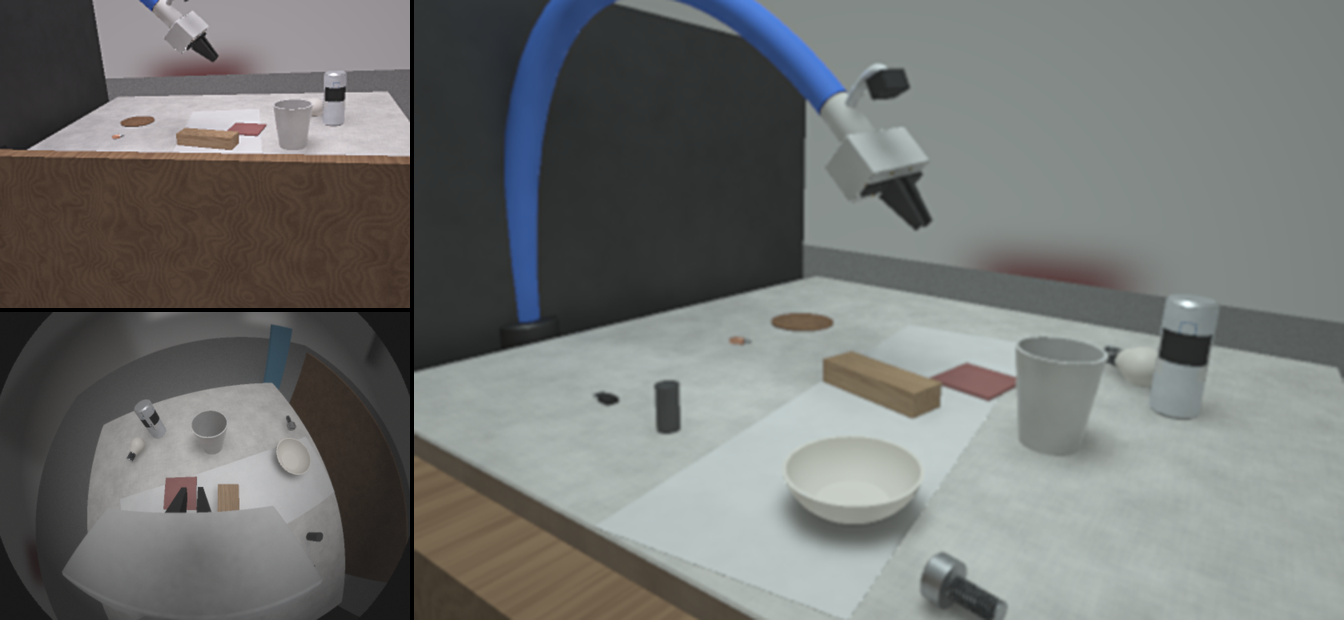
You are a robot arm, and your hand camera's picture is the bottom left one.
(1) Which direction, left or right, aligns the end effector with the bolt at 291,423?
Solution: Right.
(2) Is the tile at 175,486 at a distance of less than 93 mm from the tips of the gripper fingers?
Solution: No.
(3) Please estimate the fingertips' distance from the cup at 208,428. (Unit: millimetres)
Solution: 263 mm.
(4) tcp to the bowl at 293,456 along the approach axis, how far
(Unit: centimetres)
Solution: 19.1 cm.
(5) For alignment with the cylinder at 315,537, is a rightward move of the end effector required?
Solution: Yes.
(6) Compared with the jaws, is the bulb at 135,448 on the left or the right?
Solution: Left.
